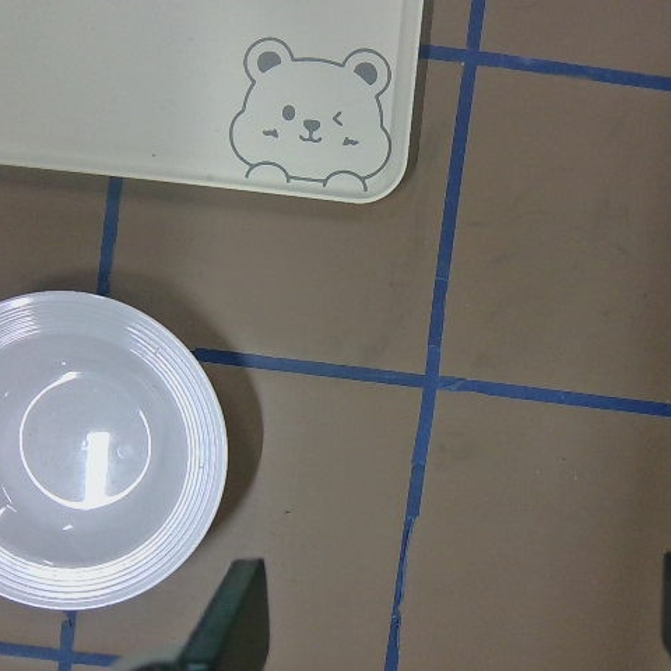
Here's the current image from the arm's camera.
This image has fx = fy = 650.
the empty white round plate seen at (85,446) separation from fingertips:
0.405 metres.
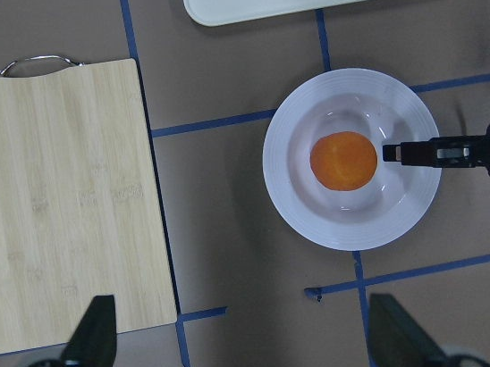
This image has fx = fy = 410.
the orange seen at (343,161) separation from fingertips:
0.340 metres.
